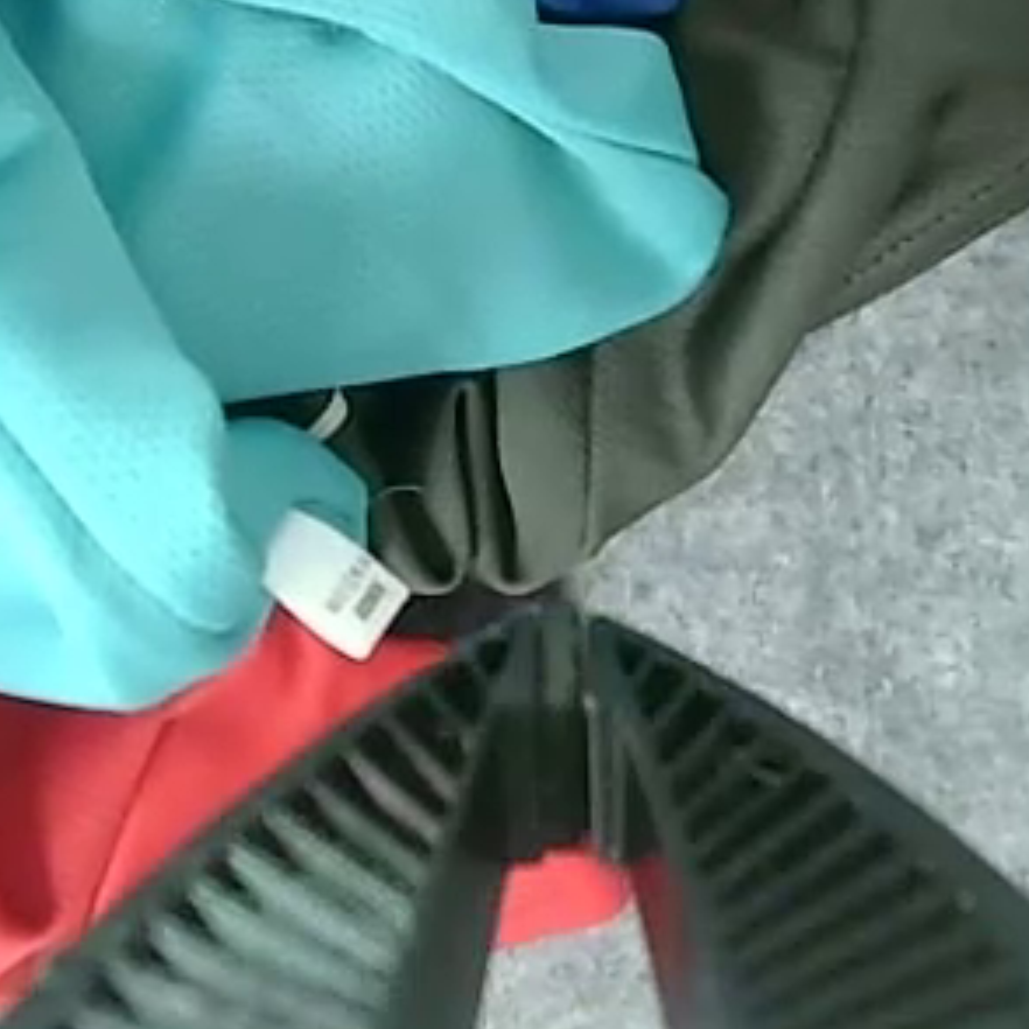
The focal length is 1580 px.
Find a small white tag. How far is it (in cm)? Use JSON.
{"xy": [348, 582], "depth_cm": 16.4}
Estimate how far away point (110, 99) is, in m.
0.156
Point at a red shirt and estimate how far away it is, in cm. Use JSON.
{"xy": [5, 820], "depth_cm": 17.2}
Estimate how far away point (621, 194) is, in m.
0.181
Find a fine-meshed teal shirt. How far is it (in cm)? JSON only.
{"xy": [180, 208], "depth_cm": 15.6}
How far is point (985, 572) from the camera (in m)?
0.236
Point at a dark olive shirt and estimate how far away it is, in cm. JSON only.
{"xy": [876, 103], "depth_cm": 19.6}
